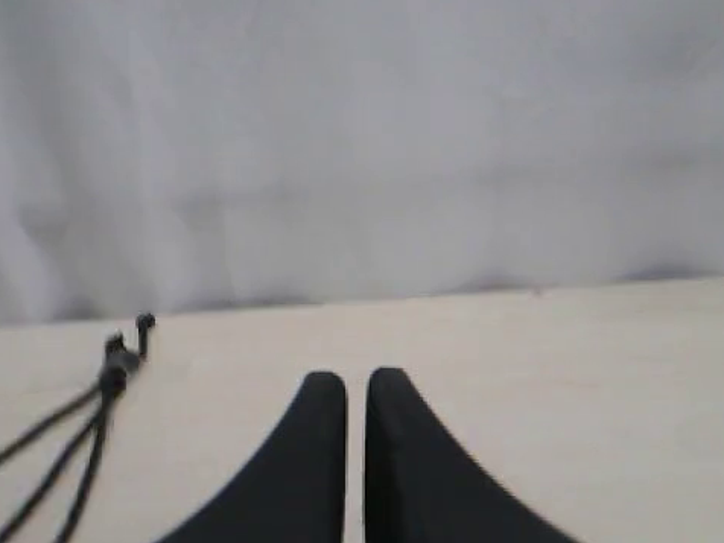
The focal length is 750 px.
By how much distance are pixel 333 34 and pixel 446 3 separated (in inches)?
3.85

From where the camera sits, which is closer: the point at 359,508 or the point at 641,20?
the point at 359,508

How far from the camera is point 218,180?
0.704 m

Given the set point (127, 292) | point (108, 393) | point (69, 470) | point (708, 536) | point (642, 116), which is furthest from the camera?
point (127, 292)

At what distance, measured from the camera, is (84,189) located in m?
0.709

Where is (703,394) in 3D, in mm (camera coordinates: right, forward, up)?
(246, 559, -89)

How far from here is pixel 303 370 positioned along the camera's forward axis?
638 millimetres

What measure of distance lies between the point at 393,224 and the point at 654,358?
0.258m

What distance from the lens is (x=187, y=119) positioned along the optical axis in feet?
2.223

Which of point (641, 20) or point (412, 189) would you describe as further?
point (412, 189)

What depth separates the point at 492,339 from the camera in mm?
658

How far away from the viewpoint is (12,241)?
0.732 m

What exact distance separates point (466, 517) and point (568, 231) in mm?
680

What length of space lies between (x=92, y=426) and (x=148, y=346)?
134 millimetres

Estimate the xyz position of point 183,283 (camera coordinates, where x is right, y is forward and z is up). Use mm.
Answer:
(-182, 756, -12)

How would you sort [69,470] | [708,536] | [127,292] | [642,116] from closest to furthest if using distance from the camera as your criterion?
[708,536]
[69,470]
[642,116]
[127,292]

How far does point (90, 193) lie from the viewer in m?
0.711

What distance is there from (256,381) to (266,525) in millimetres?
565

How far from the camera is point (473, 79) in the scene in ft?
2.162

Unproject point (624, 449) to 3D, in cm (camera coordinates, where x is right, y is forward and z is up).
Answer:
(17.2, 50.8, -11.7)

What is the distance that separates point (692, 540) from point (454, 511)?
0.415 metres

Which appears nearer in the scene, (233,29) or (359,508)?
(359,508)

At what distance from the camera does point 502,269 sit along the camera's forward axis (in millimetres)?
744
